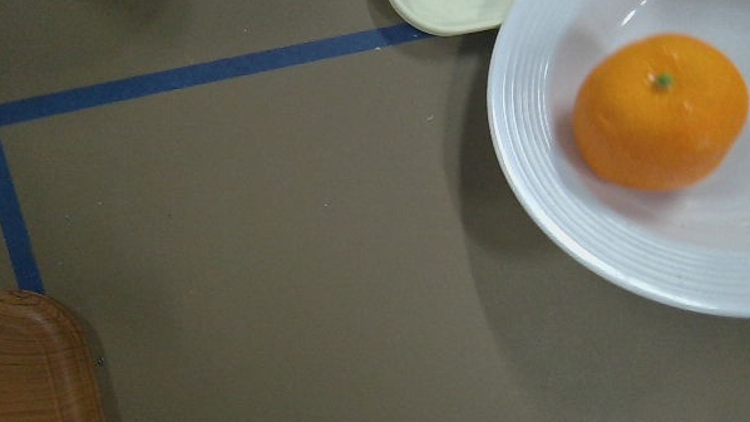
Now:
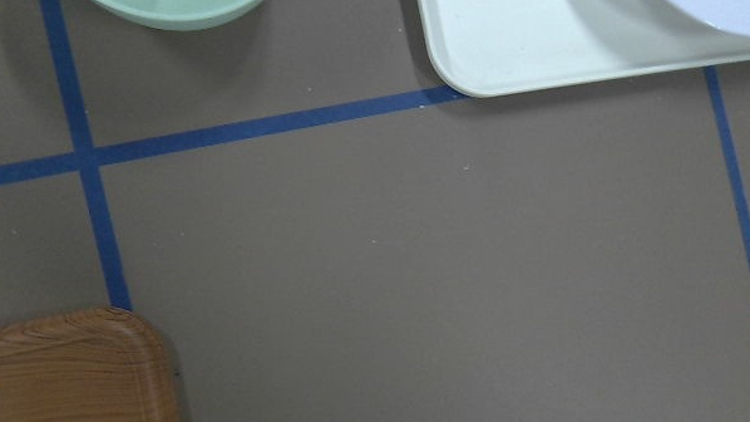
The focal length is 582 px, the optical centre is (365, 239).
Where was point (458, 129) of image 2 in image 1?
[420, 75]
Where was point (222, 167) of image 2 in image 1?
[144, 124]
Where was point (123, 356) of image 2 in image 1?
[32, 345]
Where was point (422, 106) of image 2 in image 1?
[378, 47]
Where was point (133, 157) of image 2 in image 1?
[37, 115]
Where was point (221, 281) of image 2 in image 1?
[148, 257]
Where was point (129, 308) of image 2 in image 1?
[41, 290]
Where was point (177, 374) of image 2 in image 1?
[101, 364]
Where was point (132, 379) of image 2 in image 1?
[43, 372]
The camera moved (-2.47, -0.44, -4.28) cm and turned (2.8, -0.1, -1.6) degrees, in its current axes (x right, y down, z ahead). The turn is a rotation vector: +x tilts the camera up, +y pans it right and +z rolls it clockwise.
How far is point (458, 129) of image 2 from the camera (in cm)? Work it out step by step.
Same point in image 1: (420, 75)
Lens distortion: small
Corrected for the turn = (420, 75) rotated by (-2.8, 0.1, 1.6) degrees = (424, 107)
Disparity in x = 424 - 458 = -34 px
Pixels from centre = 424 - 365 = 59 px
Depth = (focal length × move right - pixels from centre × move ahead) / disparity = (582 × (-2.47) - 59 × (-4.28)) / (-34) = (-1437.54 - (-252.52)) / (-34) = -1185.02 / (-34) = 34.9 cm
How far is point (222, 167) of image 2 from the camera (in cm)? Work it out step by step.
Same point in image 1: (144, 124)
Lens distortion: small
Corrected for the turn = (144, 124) rotated by (-2.8, 0.1, 1.6) degrees = (150, 147)
Disparity in x = 150 - 222 = -72 px
Pixels from centre = 150 - 365 = -215 px
Depth = (focal length × move right - pixels from centre × move ahead) / disparity = (582 × (-2.47) - (-215) × (-4.28)) / (-72) = (-1437.54 - 920.2) / (-72) = -2357.74 / (-72) = 32.7 cm
